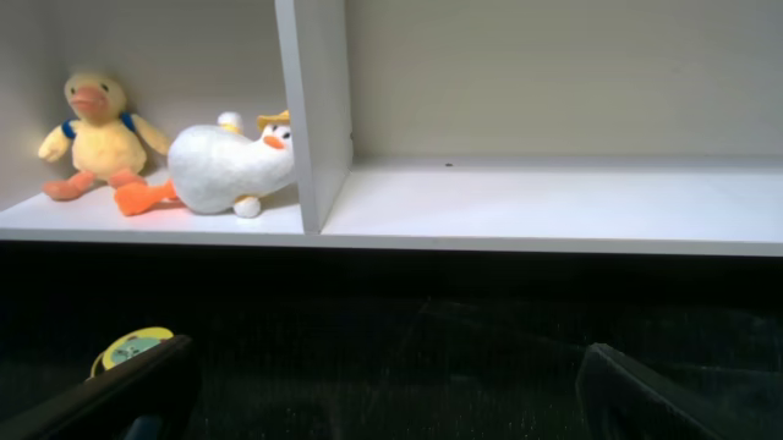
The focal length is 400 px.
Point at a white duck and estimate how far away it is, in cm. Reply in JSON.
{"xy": [229, 170], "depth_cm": 33.4}
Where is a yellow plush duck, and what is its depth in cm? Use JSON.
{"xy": [107, 130], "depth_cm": 40.3}
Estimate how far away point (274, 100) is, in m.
0.446
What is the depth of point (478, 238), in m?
0.305
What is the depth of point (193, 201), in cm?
34.5
